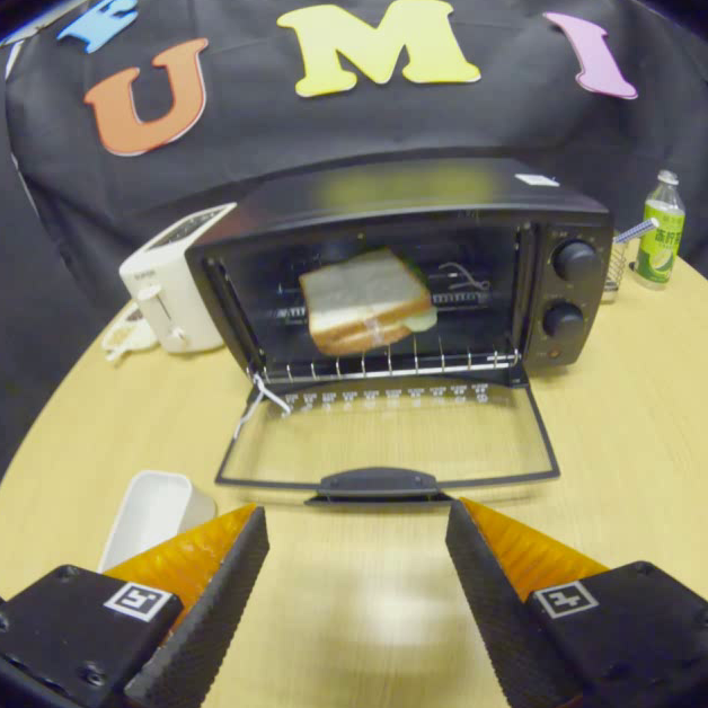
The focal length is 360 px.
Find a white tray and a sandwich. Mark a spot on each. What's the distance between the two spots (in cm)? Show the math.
White tray: pixel (148, 516), depth ≈ 23.3 cm
Sandwich: pixel (365, 300), depth ≈ 27.4 cm
Offset in the image plane ≈ 26.5 cm
Depth offset = 27.4 - 23.3 = 4.1 cm
Total distance = √(offset in the image plane² + depth offset²) = √(26.5² + 4.1²) = 26.8 cm
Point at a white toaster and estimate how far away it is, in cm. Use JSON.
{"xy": [174, 283], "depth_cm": 34.3}
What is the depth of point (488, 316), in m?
0.269
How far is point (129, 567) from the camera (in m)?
0.079
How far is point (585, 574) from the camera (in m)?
0.072
